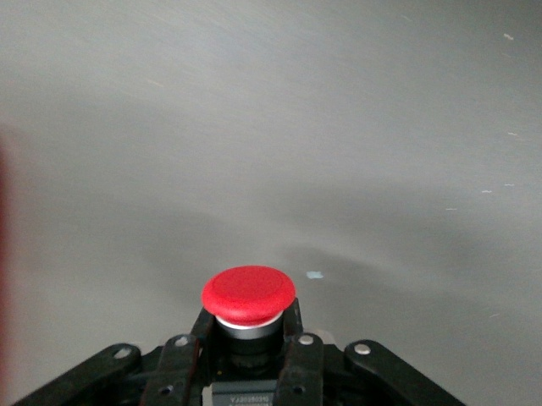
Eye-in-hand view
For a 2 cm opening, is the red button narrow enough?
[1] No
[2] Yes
1
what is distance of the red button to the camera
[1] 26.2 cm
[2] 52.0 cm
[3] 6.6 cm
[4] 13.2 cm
4
